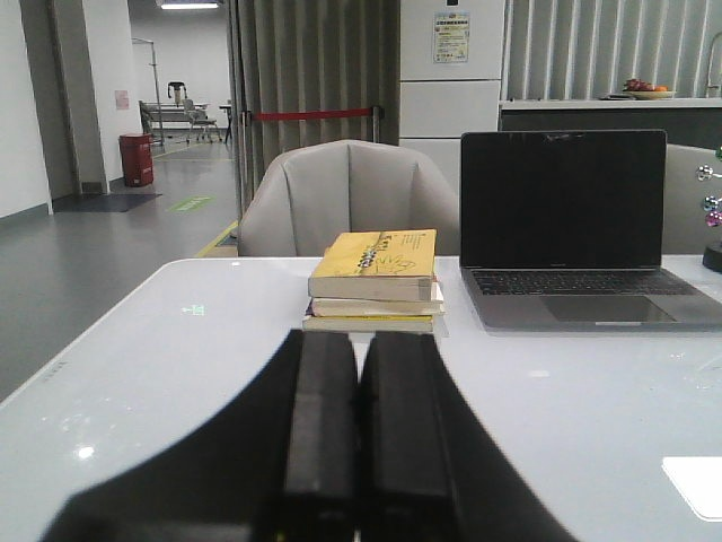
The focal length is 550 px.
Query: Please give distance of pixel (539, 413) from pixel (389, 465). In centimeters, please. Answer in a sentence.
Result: The estimated distance from pixel (389, 465) to pixel (539, 413) is 45.4 centimeters.
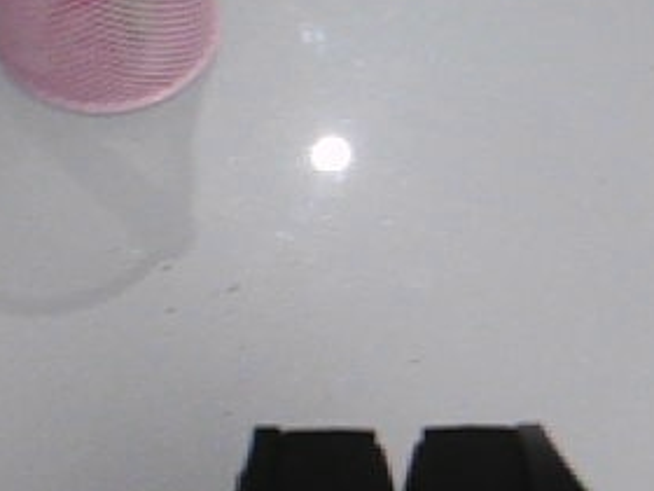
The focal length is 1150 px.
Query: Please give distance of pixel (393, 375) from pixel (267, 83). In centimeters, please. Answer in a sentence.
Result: The estimated distance from pixel (267, 83) to pixel (393, 375) is 12.2 centimeters.
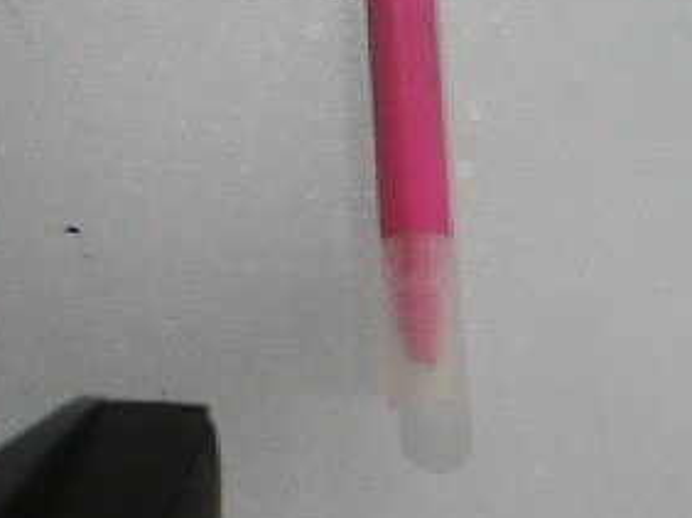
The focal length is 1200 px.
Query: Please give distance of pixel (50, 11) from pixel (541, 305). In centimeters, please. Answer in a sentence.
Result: The estimated distance from pixel (541, 305) to pixel (50, 11) is 12.7 centimeters.
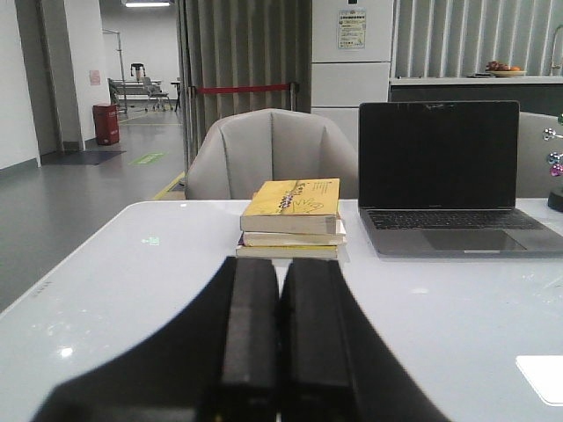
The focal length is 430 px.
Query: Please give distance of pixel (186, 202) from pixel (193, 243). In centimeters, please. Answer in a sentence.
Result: The estimated distance from pixel (193, 243) to pixel (186, 202) is 22.0 centimeters.
